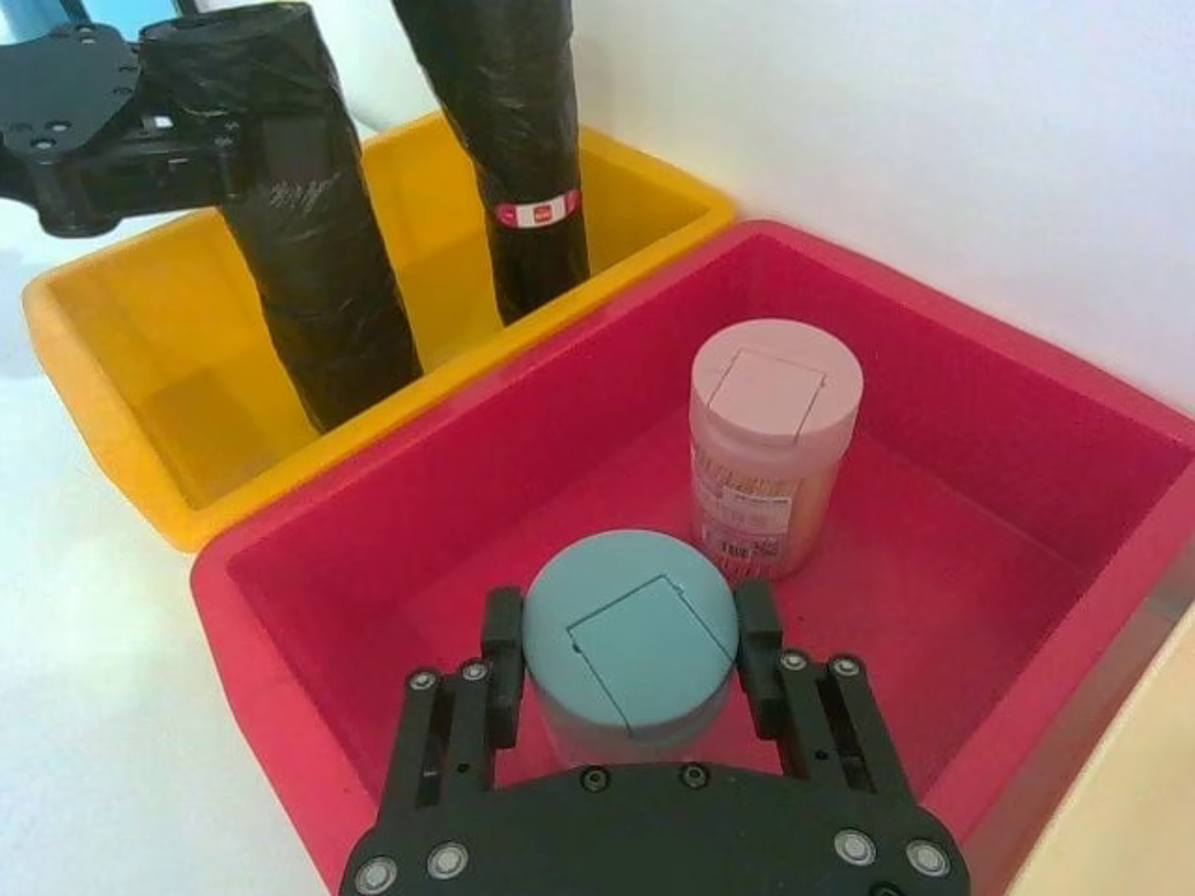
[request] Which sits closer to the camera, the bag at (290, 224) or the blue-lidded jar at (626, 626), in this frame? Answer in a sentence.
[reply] Looking at the bag at (290, 224) and the blue-lidded jar at (626, 626), the camera sits closer to the blue-lidded jar.
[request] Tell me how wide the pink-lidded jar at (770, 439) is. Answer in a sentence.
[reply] The physical width of the pink-lidded jar at (770, 439) comes out to 5 cm.
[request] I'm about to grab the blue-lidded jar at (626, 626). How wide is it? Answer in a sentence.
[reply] A gripper closing on the blue-lidded jar at (626, 626) needs an opening of about 5 cm.
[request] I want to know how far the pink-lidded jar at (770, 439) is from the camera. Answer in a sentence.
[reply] The z-distance from the camera to the pink-lidded jar at (770, 439) is 20 cm.
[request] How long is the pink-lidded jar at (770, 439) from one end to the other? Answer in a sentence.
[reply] The physical length of the pink-lidded jar at (770, 439) comes to roughly 9 cm.
